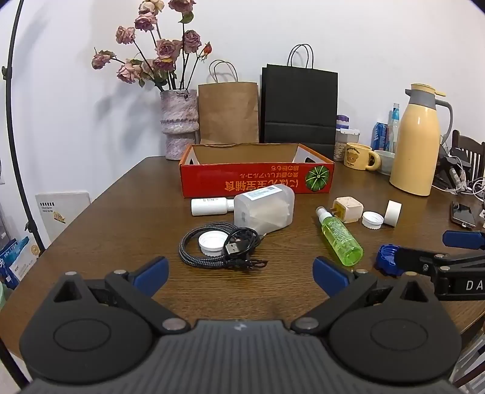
> Which direction, right or left, would you tug the white cap at column 372, row 220 to get it farther from the middle of the image?
Right
> To tow the white cap at column 372, row 220 closer to the centre of the photo, which side of it should the rope be tied to, right or left?
Left
> If a lamp at the camera lit two equally pale objects, which would get less light, the flower vase at column 179, row 121 or the white bottle at column 265, row 209?
The flower vase
